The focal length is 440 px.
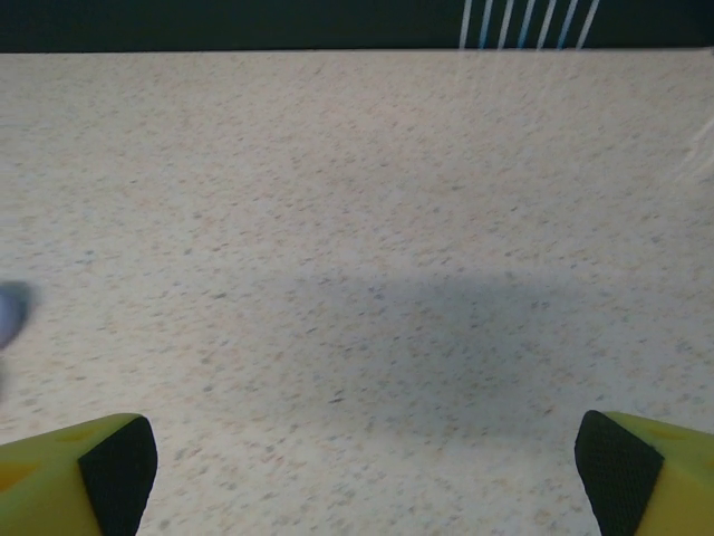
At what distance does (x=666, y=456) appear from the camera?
6.8 centimetres

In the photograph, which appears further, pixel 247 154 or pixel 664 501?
pixel 247 154

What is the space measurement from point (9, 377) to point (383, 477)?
0.744 feet

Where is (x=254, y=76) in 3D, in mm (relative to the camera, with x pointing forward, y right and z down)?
(416, -99, -188)

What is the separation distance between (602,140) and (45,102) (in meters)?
0.500

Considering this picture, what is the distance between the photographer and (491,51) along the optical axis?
0.419 metres

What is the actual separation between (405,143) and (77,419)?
29.1 cm

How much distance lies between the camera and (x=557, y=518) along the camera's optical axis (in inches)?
8.01

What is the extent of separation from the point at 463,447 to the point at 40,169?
0.387 meters

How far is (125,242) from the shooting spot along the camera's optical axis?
310 millimetres

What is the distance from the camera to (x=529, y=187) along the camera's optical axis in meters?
0.320

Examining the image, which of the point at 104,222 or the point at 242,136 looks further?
the point at 242,136

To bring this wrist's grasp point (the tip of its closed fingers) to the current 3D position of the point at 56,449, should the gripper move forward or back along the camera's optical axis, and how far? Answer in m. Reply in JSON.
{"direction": "back", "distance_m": 0.020}

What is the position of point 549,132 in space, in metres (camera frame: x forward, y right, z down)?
(0.351, 0.154, -0.113)

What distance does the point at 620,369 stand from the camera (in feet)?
0.791

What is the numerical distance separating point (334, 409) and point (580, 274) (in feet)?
0.575

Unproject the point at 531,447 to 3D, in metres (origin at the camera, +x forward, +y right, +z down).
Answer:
(0.222, 0.088, 0.089)

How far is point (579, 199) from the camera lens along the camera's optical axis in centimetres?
31.1

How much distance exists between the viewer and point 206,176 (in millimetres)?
342

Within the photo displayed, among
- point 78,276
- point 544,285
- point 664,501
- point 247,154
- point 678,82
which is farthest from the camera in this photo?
point 678,82

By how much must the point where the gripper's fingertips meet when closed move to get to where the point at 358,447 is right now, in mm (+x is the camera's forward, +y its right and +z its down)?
(133, -1, 56)

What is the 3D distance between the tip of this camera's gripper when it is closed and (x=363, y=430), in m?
0.146

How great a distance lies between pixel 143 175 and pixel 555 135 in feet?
1.089

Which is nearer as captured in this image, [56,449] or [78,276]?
[56,449]

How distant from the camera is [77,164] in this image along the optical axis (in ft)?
1.178

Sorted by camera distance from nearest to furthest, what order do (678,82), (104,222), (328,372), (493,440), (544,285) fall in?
(493,440), (328,372), (544,285), (104,222), (678,82)

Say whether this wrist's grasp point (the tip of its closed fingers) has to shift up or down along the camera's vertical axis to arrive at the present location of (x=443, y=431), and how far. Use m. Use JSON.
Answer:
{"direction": "down", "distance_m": 0.049}
